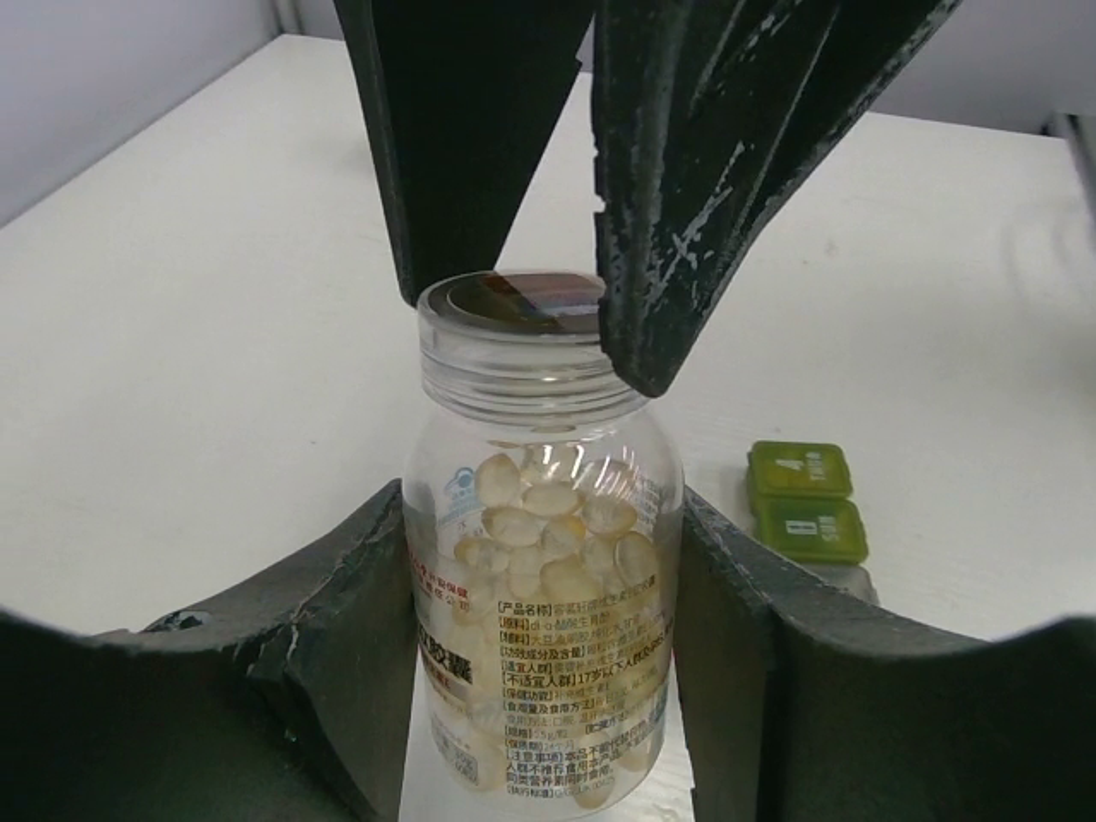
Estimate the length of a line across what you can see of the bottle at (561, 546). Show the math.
Physical span ≈ 4.6 cm
Edges: (410, 546), (679, 546)
Apparent span = 679 - 410 = 269 px
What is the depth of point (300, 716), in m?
0.074
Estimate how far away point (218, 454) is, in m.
0.325
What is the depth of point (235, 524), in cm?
30.0
